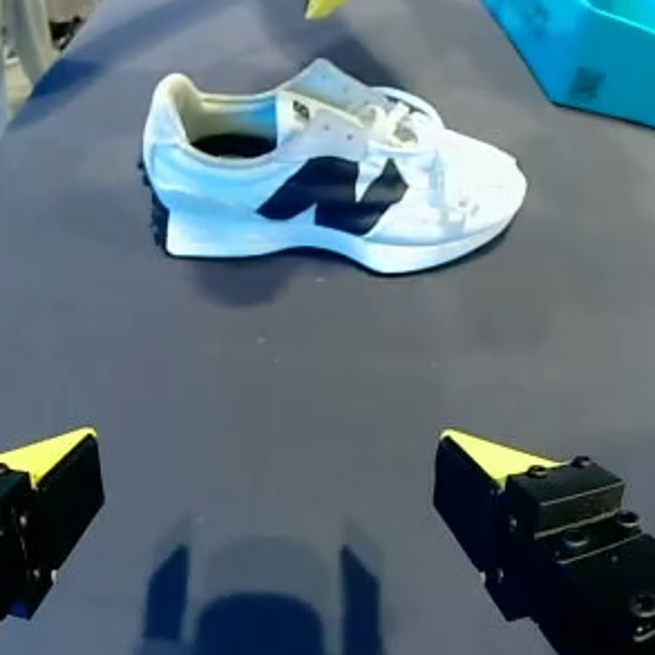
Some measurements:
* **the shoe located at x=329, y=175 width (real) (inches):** 5.2
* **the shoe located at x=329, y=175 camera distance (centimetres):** 29.2
